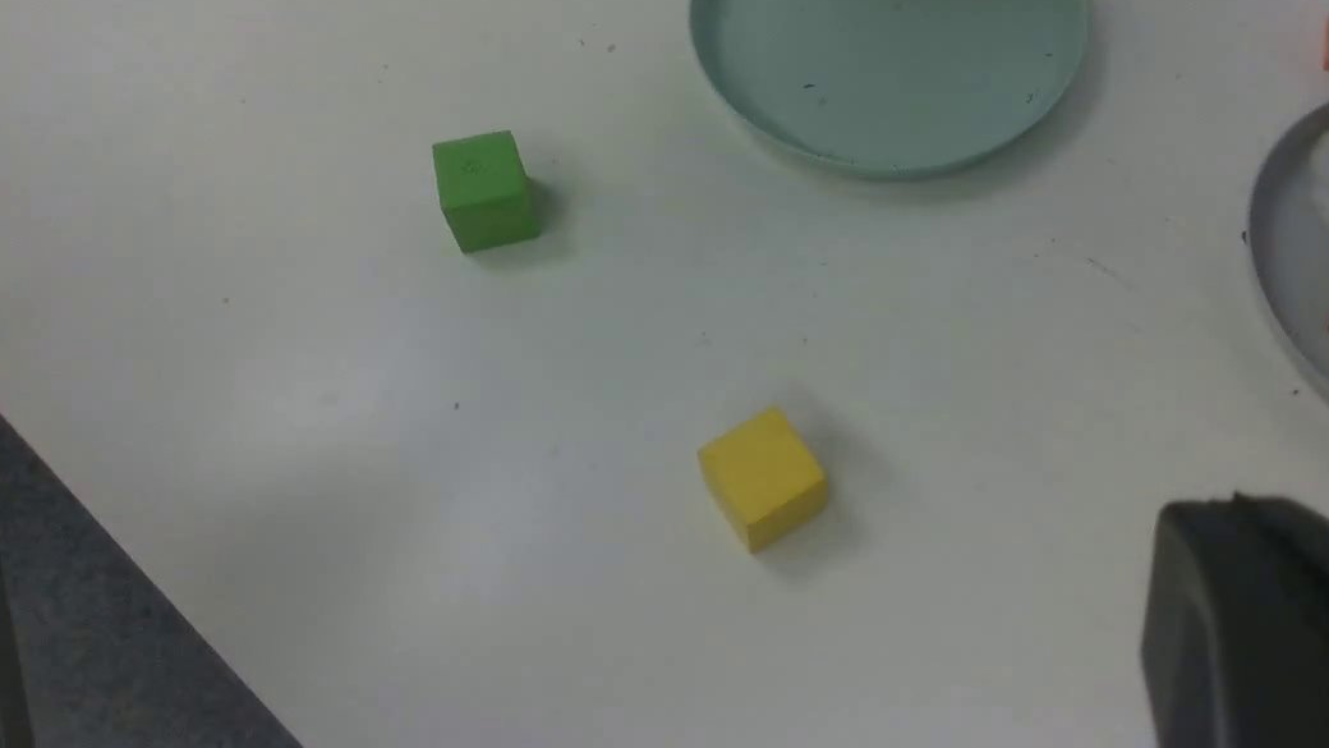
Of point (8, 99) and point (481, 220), point (481, 220) is higher.
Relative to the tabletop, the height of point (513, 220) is 1.6 cm.
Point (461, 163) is 3.5 cm above the tabletop.
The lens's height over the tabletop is 43.8 cm.
